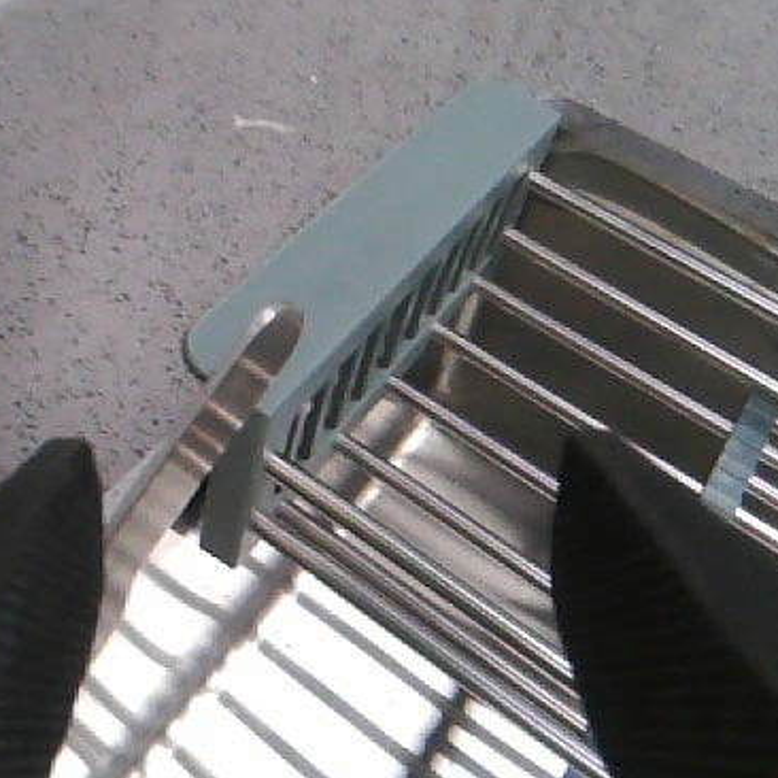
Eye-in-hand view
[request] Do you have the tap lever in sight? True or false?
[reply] True.
